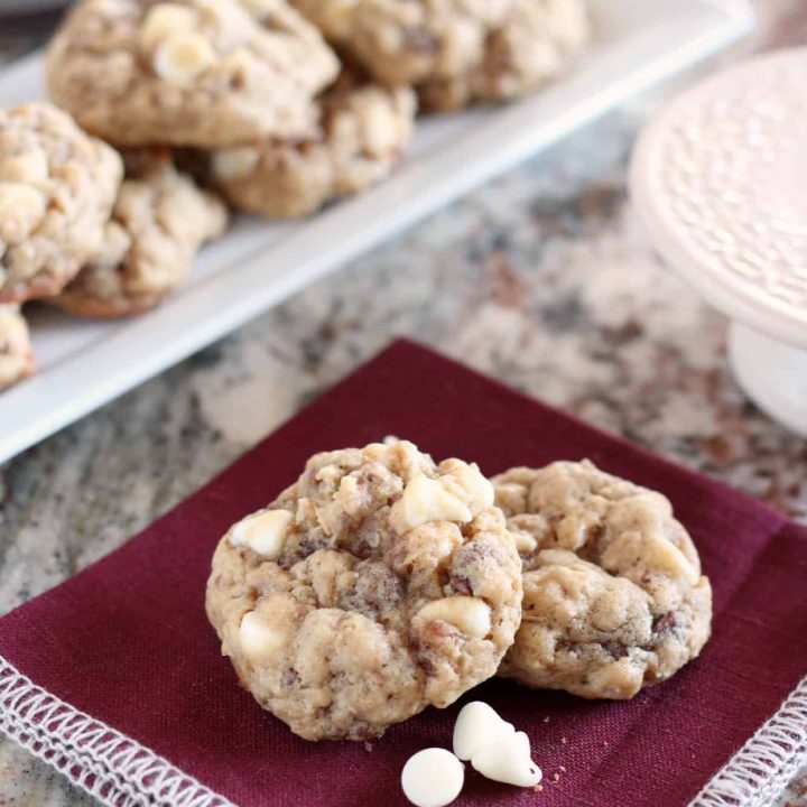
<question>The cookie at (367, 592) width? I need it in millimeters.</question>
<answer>54 millimeters</answer>
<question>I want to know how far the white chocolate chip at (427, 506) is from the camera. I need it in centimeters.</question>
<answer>31.8 centimeters</answer>
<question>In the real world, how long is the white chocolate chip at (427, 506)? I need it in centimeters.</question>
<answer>1.3 centimeters</answer>
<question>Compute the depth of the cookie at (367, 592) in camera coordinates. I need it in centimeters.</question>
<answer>31.5 centimeters</answer>
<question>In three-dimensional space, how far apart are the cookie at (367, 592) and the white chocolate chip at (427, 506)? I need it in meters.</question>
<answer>0.019 meters</answer>
